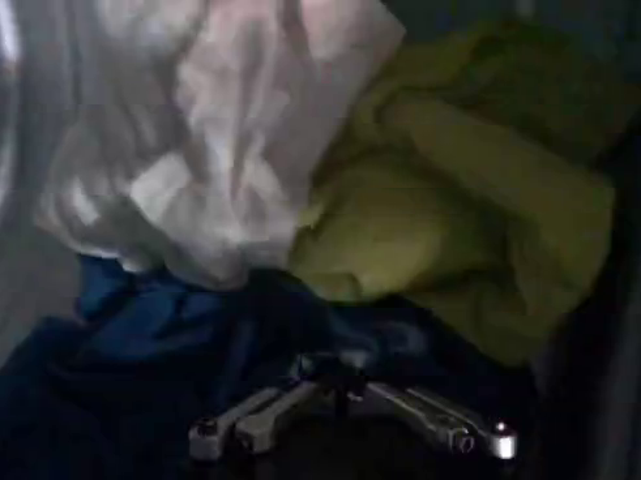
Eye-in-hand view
The camera depth at the surface at (407, 167) is 27.6 cm.
The estimated depth of the surface at (256, 76) from the camera is 30.3 cm.
In terms of distance to the camera, between the surface at (235, 219) and the surface at (67, 278) the larger belongs to the surface at (67, 278).
